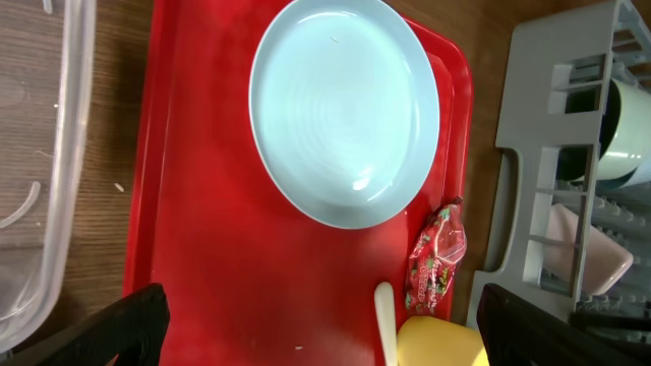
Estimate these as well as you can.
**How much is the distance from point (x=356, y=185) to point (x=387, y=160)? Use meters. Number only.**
0.041

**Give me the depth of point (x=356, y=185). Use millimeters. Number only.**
285

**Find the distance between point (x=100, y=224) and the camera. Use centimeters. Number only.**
19.0

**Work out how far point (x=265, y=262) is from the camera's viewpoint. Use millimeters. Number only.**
246

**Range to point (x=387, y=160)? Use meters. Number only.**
0.301

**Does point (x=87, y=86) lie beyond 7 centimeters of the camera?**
yes

